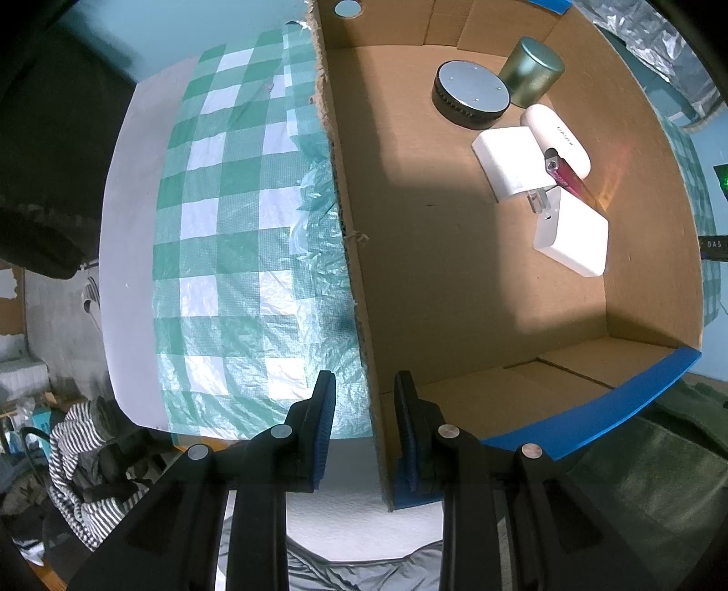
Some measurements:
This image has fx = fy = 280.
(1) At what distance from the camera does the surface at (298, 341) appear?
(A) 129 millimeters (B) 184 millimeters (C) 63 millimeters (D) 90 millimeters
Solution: B
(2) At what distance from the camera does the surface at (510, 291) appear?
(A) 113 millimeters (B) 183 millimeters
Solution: B
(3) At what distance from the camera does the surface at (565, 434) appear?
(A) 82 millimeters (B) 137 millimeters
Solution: A
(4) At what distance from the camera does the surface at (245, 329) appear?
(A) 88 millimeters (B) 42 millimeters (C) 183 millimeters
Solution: C
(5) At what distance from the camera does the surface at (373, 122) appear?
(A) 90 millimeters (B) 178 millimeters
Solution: B
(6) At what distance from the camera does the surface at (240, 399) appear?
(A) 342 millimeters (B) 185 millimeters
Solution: B
